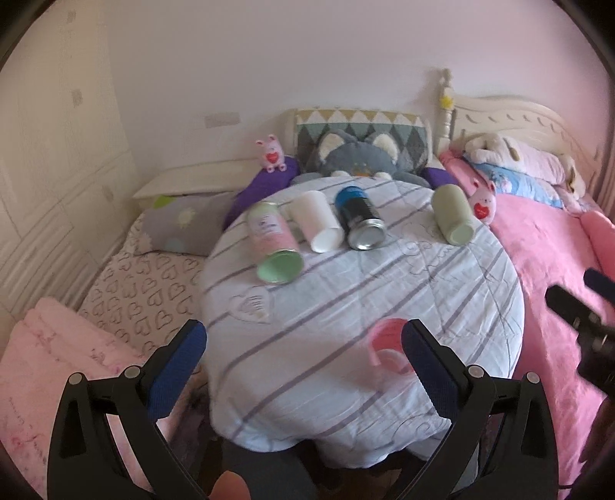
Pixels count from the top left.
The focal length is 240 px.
pale green cup pixel	(454, 214)
Euclidean distance the pink cup at (386, 346) to the spot at pixel (197, 255) (inches)	39.8
range to the spot at pixel (278, 397) (inches)	8.4
heart-print mattress pixel	(146, 289)
white cup position in the image	(318, 220)
true distance the spot at pixel (273, 137) to the spot at pixel (474, 237) (inches)	33.6
